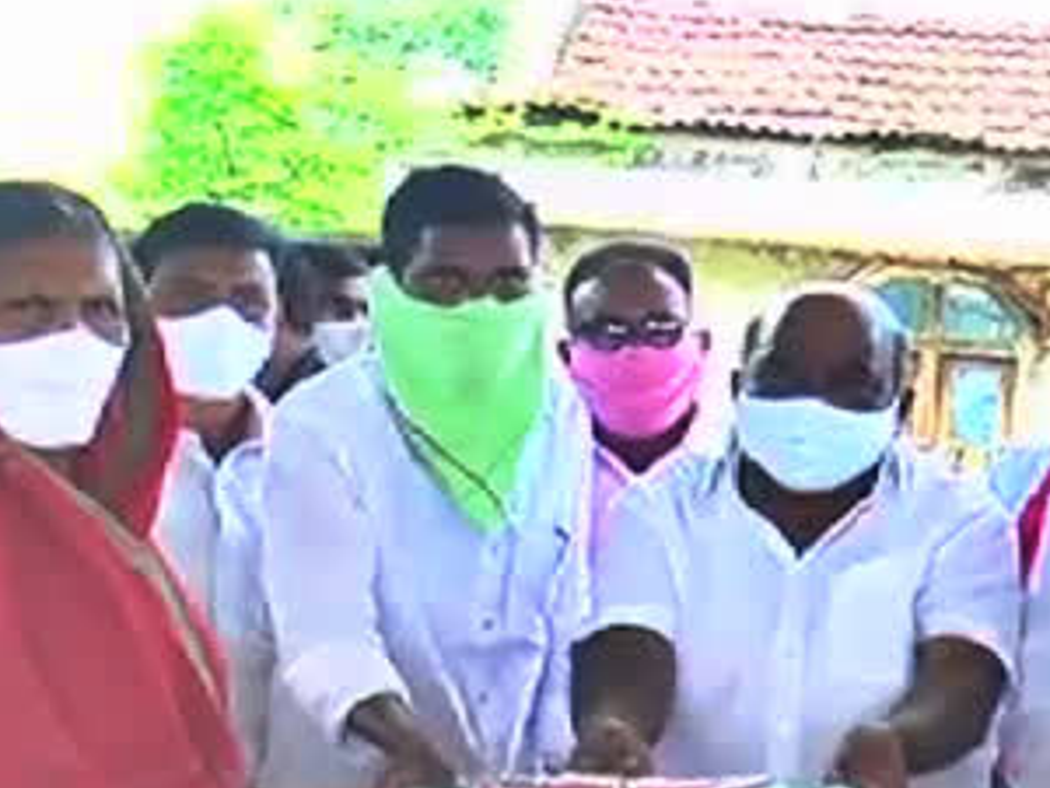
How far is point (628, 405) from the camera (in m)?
3.197
